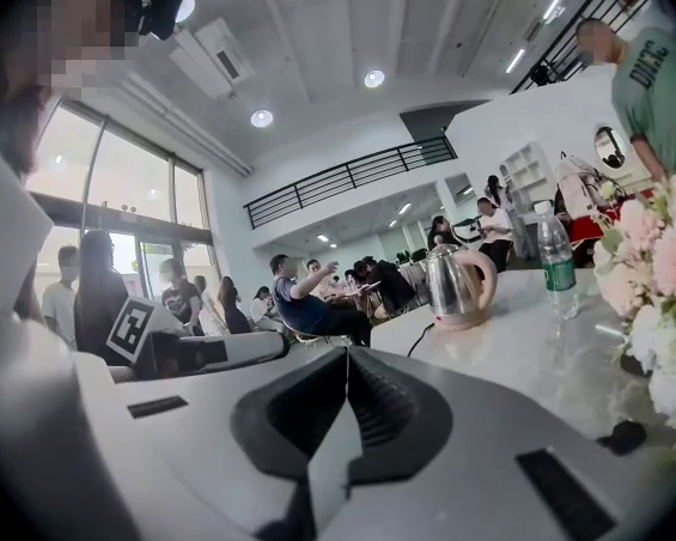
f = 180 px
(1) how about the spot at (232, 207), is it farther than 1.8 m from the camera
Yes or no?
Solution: Yes
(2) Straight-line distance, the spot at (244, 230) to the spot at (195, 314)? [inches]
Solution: Somewhere around 139.2 in.
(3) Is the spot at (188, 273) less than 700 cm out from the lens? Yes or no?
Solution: Yes
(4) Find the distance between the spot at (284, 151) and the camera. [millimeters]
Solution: It's 4450 mm away.
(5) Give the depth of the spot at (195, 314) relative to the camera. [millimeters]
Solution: About 1514 mm.
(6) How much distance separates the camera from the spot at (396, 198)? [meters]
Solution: That's 4.312 m.
